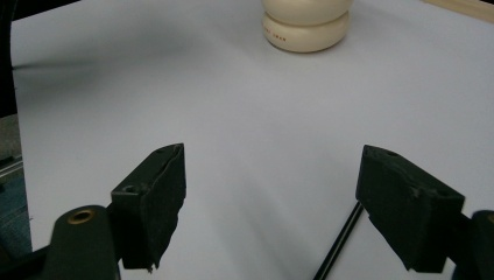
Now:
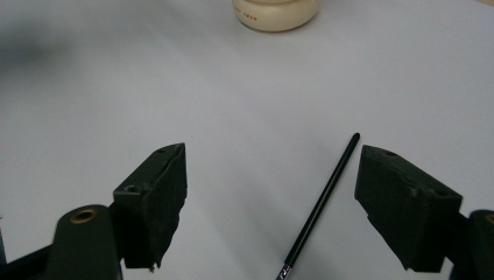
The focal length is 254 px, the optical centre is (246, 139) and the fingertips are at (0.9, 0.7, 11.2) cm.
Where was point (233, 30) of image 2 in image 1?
[261, 50]
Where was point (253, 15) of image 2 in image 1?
[282, 36]
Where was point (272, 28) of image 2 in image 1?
[299, 49]
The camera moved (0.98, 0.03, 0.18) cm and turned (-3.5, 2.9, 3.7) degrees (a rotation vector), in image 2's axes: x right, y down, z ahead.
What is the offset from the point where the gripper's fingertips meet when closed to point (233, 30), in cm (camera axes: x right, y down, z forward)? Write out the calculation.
Match in image 1: (261, 50)
Lens distortion: small
With the camera's turn undone = (261, 50) rotated by (3.5, -2.9, -3.7) degrees = (242, 32)
Disparity in x = 242 - 233 = 9 px, too small to triangulate
Estimated depth ≈ 30.0 cm
Right of the camera = (x - centre x) * depth / focal length = (233 - 246) * 30.0 / 254 = -1.5 cm
Down from the camera = (y - centre y) * depth / focal length = (30 - 139) * 30.0 / 254 = -12.9 cm
Offset = (right, down, depth) - fingertips = (-1.5, -12.9, 30.0) - (0.9, 0.7, 11.2) = (-2.4, -13.6, 18.8) cm
Between the fingers? no
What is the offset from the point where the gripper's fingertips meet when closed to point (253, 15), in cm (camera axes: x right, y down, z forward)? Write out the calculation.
Match in image 1: (282, 36)
Lens distortion: small
With the camera's turn undone = (282, 36) rotated by (3.5, -2.9, -3.7) degrees = (262, 16)
Disparity in x = 262 - 253 = 9 px, too small to triangulate
Estimated depth ≈ 27.2 cm
Right of the camera = (x - centre x) * depth / focal length = (253 - 246) * 27.2 / 254 = 0.7 cm
Down from the camera = (y - centre y) * depth / focal length = (15 - 139) * 27.2 / 254 = -13.3 cm
Offset = (right, down, depth) - fingertips = (0.7, -13.3, 27.2) - (0.9, 0.7, 11.2) = (-0.2, -14.0, 16.0) cm
Between the fingers? no
